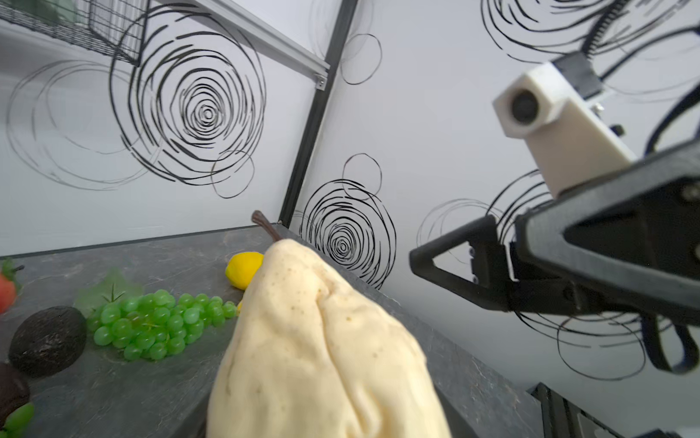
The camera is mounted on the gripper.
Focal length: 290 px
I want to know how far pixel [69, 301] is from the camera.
13.6 inches
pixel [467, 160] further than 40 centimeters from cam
yes
